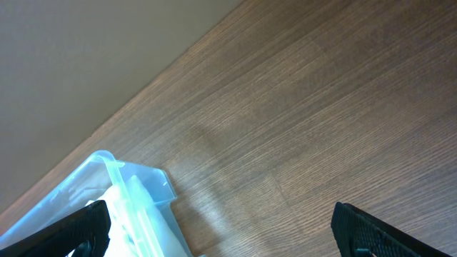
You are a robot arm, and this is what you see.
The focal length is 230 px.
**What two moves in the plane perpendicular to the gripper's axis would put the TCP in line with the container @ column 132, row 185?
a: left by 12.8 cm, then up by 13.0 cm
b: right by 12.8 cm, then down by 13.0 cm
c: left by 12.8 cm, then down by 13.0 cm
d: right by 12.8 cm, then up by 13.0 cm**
c

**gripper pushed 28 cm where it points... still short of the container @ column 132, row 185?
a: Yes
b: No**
b

